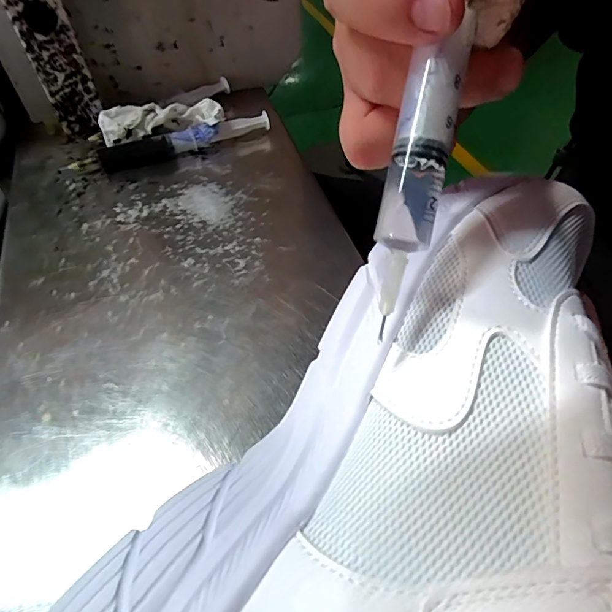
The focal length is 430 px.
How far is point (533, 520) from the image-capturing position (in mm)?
94

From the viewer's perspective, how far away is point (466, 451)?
10.8 centimetres

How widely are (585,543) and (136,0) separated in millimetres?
466

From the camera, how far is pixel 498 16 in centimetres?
11.7

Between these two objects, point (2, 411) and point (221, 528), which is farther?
point (2, 411)

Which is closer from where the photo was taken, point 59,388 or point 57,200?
point 59,388

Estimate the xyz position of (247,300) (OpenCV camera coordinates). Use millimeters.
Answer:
(-37, -3, 276)

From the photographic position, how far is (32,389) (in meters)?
0.239

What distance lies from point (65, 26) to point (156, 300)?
240 millimetres

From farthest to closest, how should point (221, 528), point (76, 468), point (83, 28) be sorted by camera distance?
1. point (83, 28)
2. point (76, 468)
3. point (221, 528)

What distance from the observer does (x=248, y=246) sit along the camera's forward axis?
30.6cm

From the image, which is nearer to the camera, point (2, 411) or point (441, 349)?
point (441, 349)

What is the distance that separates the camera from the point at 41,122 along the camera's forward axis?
1.370 feet

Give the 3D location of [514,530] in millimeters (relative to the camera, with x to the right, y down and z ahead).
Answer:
(45, 49, 94)

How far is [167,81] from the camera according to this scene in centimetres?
42.5

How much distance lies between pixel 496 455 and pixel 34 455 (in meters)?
0.224

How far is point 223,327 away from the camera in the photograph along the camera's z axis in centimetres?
26.2

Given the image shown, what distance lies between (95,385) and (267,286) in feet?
0.381

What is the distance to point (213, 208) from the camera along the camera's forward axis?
33.1 cm

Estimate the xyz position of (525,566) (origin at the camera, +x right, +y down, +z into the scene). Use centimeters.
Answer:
(4.5, 5.3, 8.9)

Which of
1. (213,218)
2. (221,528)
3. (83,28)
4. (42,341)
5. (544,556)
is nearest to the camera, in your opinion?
(544,556)

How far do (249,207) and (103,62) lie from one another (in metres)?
0.217

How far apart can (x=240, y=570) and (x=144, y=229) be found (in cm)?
26.8
